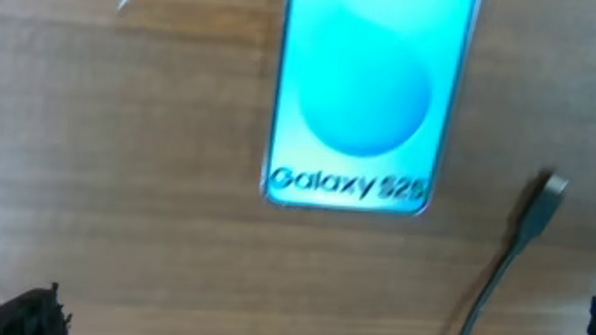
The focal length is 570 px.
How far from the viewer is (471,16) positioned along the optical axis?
210mm

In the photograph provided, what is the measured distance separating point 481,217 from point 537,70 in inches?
2.79

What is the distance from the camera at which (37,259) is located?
0.25 metres

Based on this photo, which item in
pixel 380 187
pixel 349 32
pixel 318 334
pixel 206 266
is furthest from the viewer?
pixel 318 334

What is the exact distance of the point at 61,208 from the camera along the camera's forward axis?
237mm

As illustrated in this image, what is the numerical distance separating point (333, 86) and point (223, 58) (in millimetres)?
43

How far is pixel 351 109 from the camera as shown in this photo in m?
0.22

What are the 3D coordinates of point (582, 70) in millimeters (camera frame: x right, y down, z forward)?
(120, -40, 226)

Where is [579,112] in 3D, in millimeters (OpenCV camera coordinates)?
(122, -24, 235)

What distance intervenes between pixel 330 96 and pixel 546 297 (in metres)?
0.16

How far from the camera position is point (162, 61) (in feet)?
0.70

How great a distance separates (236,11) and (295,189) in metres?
0.07

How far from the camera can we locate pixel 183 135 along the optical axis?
0.744 ft

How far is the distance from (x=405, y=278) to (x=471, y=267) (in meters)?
0.03

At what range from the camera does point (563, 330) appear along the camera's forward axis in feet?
0.95

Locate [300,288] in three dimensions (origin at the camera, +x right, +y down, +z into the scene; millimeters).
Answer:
(2, 55, 264)

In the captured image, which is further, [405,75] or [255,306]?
[255,306]

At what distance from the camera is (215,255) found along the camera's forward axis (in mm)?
253

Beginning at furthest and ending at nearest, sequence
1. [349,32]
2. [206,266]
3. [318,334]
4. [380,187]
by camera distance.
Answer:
[318,334] > [206,266] > [380,187] > [349,32]

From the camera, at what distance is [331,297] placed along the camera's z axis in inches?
10.53

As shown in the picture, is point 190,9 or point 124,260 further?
point 124,260

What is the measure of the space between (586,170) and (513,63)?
6.6 centimetres

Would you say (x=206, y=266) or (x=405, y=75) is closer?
(x=405, y=75)
